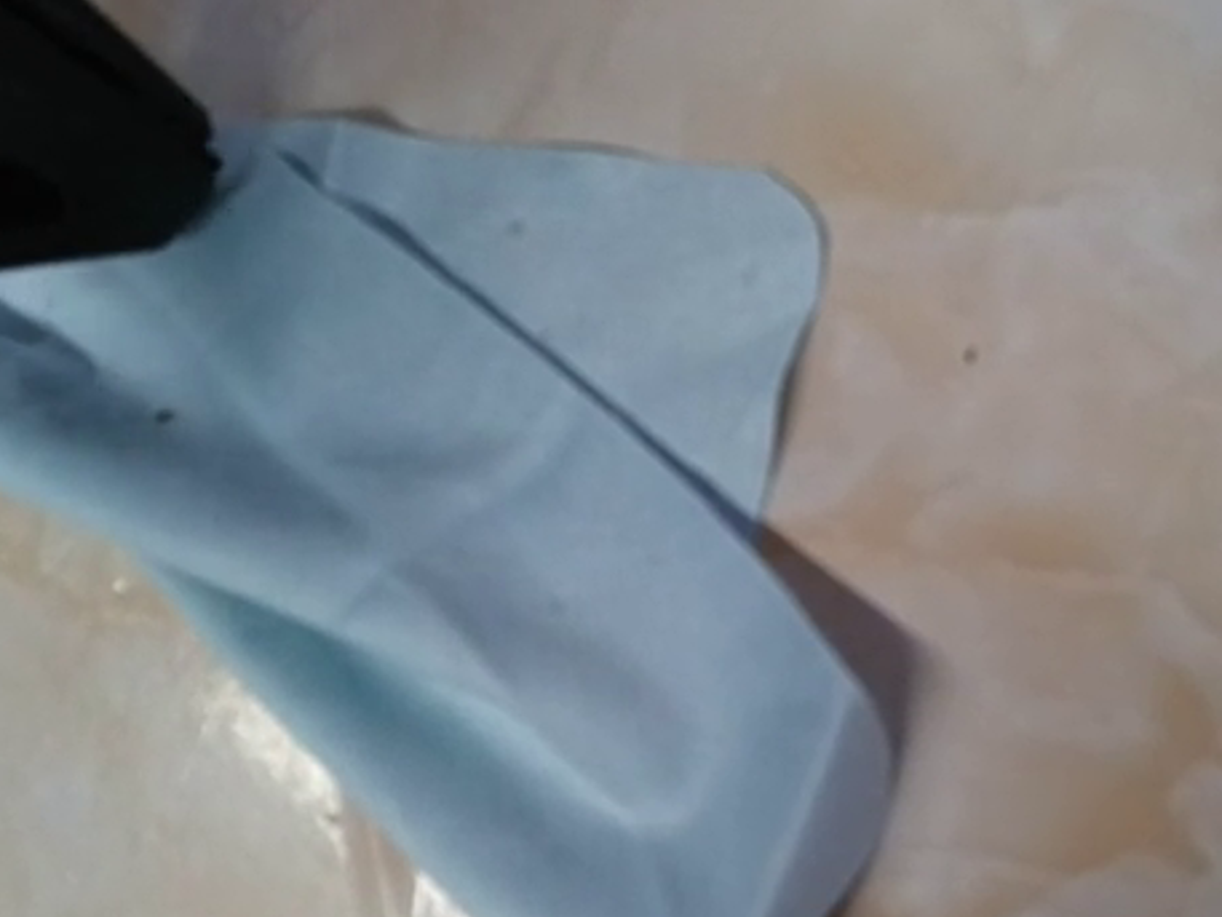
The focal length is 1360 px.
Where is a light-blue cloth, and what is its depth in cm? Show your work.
Pixel: (439, 487)
Endpoints: (288, 720), (766, 179)
Apparent span = √((766 − 288)² + (720 − 179)²) = 722 px
Actual span ≈ 7.9 cm
Depth = focal length × actual span / apparent span = 1360 × 7.9 / 722 = 14.9 cm
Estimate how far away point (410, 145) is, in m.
0.153
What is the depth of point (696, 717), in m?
0.138
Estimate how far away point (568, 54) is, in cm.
14.7
